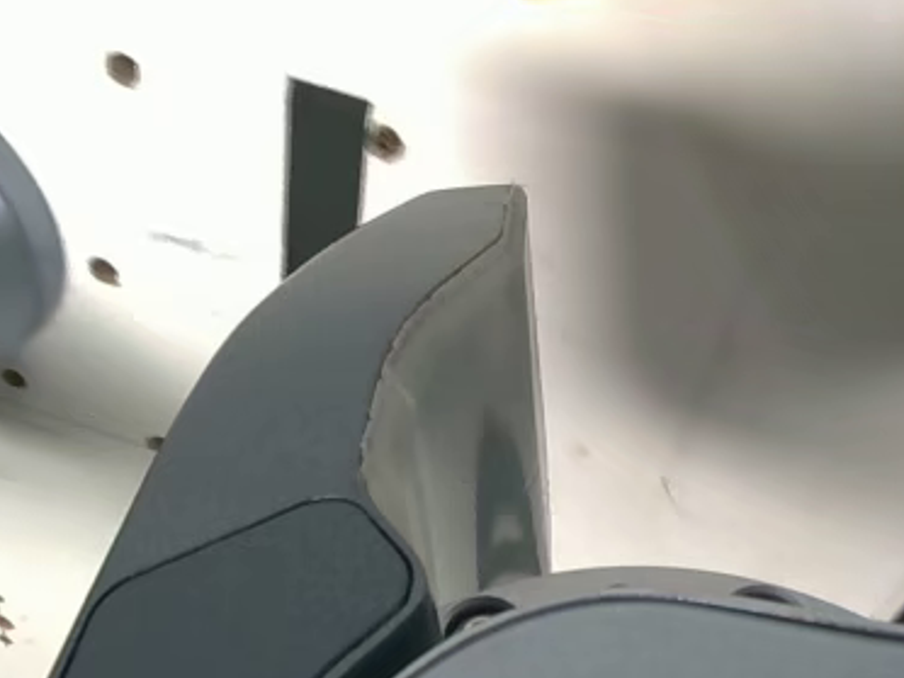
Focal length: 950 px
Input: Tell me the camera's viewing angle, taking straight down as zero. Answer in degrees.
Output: 44 degrees
